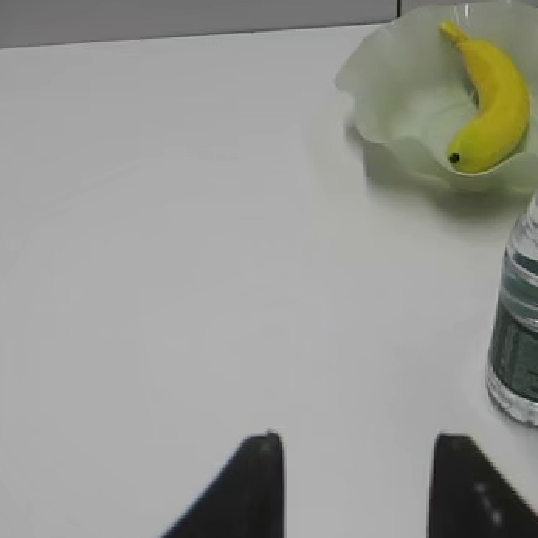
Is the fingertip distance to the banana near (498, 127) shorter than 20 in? Yes
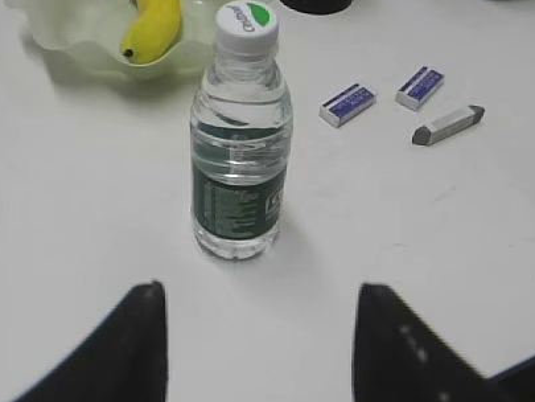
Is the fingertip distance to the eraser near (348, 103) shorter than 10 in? No
